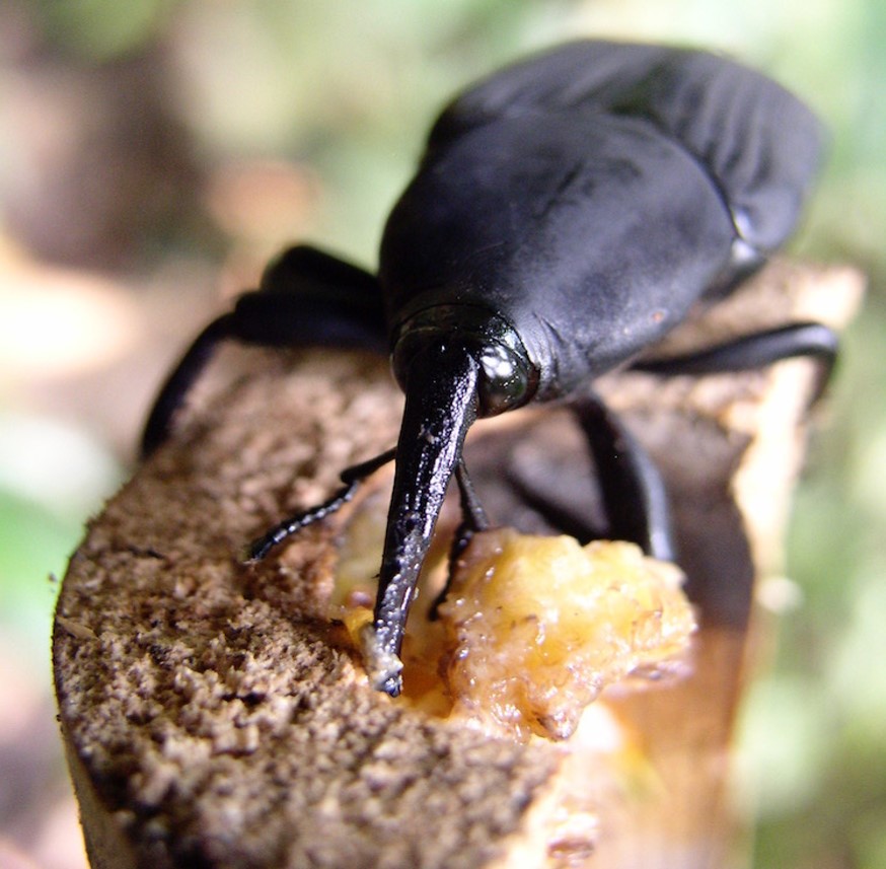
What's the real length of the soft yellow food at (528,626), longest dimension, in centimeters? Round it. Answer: 1
